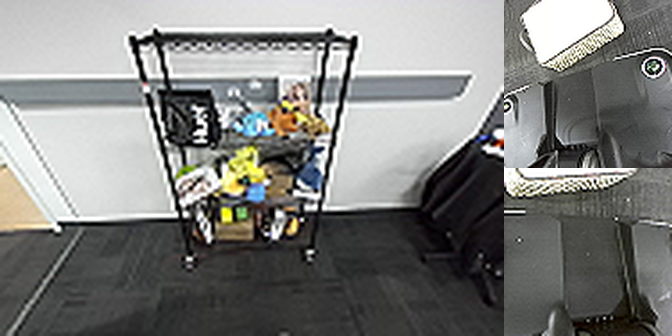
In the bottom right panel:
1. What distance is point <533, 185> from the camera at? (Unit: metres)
It's about 0.594 m away.
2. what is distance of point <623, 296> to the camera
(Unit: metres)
Somewhere near 0.546 m.
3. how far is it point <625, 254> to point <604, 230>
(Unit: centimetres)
I'd say 8.4 cm.
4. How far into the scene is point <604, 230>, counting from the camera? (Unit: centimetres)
About 56.9 cm from the camera.
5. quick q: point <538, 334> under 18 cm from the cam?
No.
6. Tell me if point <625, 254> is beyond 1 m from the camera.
No.
